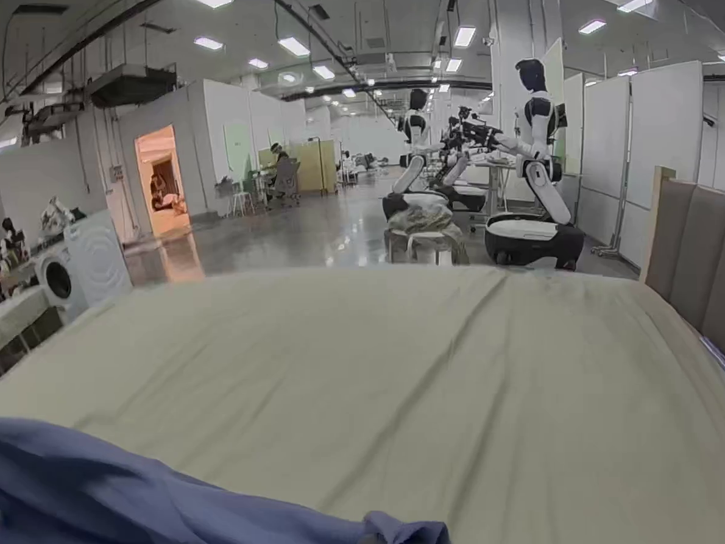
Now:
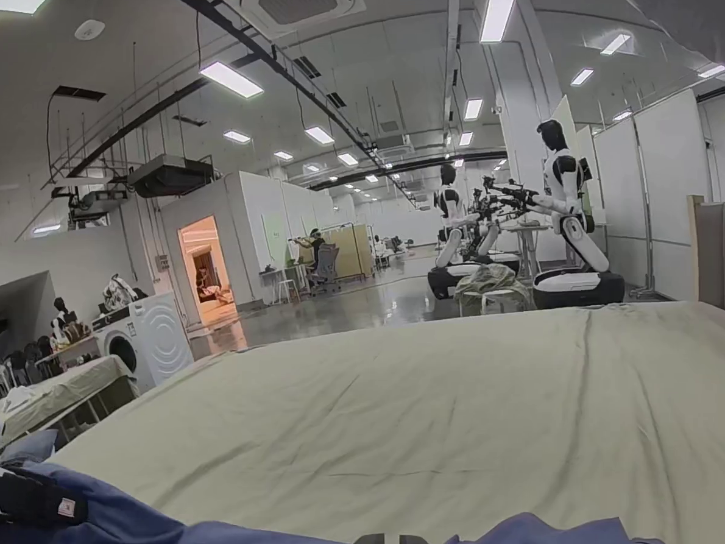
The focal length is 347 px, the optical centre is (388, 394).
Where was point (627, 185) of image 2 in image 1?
[610, 140]
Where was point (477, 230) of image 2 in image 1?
[445, 159]
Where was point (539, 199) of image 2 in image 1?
[502, 138]
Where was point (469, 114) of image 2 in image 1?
[459, 42]
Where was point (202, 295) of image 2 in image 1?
[158, 204]
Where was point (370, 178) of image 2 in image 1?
[348, 93]
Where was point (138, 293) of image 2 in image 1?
[76, 215]
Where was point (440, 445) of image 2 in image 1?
[241, 440]
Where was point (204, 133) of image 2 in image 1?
[173, 40]
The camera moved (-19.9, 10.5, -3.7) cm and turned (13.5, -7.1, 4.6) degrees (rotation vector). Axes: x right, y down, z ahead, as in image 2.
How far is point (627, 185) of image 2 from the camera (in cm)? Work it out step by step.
Match in image 1: (610, 140)
Lens distortion: too large to triangulate
Estimated depth ~ 255.7 cm
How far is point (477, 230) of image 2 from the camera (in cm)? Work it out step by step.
Match in image 1: (445, 159)
Lens distortion: too large to triangulate
Estimated depth ~ 476.7 cm
